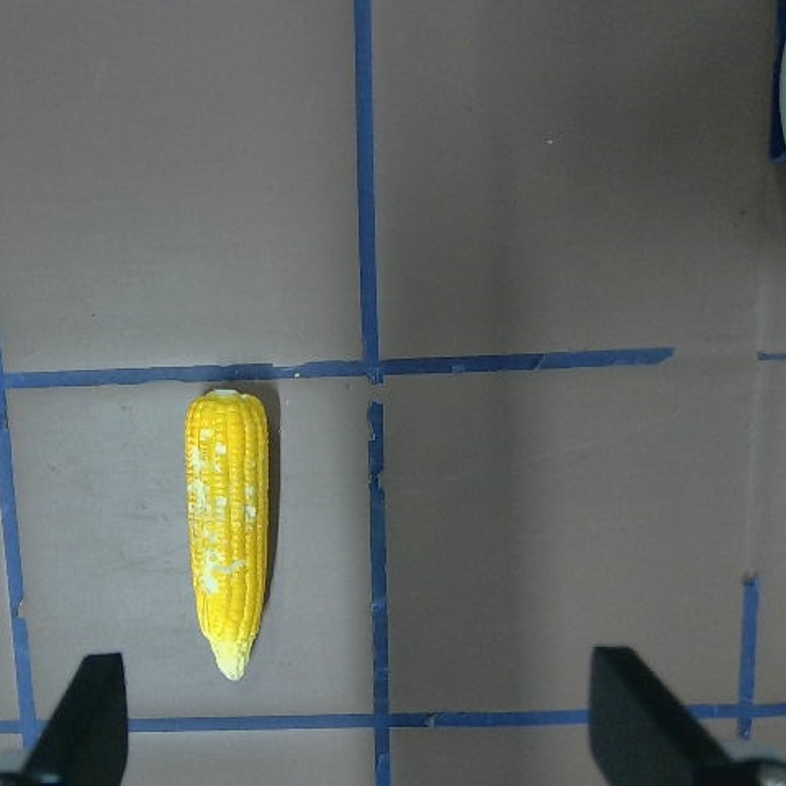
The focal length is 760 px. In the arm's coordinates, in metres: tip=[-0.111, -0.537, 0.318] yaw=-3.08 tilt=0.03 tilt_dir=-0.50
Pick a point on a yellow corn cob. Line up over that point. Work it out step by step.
Yellow corn cob: pixel (228, 442)
Where the gripper would land: (328, 436)
Gap right in the image ≈ -0.058 m
Gap up in the image ≈ 0.005 m
Image right, in the arm's axes = (cos(yaw), sin(yaw)) = (cos(-3.08), sin(-3.08)) = (-0.998, -0.062)
Image up, in the arm's axes = (-sin(yaw), cos(yaw)) = (0.062, -0.998)
Move = gap right · image right + gap up · image up = -0.058 · (-0.998, -0.062) + 0.005 · (0.062, -0.998) = (0.058, -0.001) m
Target = tip + move = (-0.111, -0.537) + (0.058, -0.001) = (-0.053, -0.538) m
Distance to move = √(0.058² + (-0.001)²) = 0.058 m
Lined up already (within 0.02 m)? 0.058 ≥ 0.02, so no
